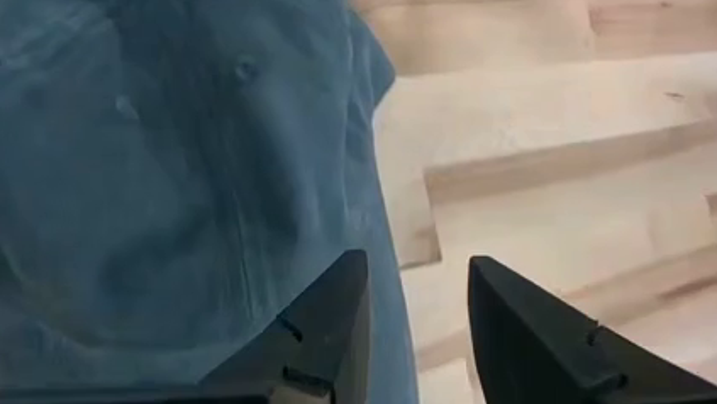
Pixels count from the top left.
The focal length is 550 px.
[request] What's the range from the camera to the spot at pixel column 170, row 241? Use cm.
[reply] 19.2 cm
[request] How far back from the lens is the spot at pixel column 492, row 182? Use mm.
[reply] 313 mm
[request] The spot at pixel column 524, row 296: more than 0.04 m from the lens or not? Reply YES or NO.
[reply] YES
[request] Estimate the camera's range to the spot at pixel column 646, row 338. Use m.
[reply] 0.341 m
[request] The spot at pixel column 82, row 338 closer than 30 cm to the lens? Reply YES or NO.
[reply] YES
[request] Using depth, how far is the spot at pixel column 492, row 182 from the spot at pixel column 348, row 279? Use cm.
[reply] 23.4 cm
